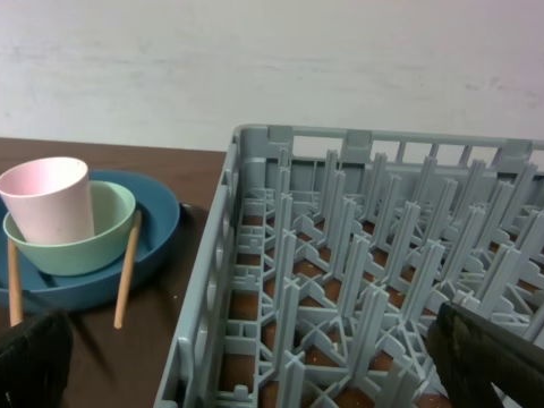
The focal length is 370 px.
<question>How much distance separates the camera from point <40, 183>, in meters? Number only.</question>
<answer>0.329</answer>
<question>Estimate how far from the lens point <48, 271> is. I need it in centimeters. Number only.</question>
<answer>31.7</answer>
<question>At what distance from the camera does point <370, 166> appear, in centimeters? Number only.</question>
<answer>46.5</answer>
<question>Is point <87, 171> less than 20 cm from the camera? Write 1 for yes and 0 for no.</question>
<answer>0</answer>
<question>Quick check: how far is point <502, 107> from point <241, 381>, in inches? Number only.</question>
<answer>22.7</answer>
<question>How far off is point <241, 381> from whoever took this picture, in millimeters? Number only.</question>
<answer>259</answer>
